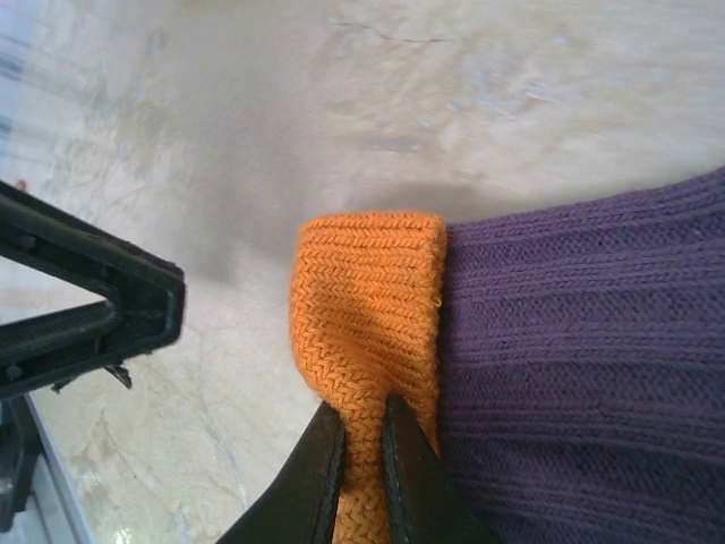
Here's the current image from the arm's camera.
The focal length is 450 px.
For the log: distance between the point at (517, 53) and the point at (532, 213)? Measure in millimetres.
About 40 mm.
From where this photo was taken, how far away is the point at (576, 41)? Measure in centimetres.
Approximately 9 cm.
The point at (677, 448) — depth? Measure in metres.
It's roughly 0.07 m from the lens.
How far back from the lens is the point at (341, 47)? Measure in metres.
0.14 m, roughly.
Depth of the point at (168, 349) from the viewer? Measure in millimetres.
Roughly 193 mm from the viewpoint.
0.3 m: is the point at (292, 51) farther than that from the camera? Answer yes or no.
No.
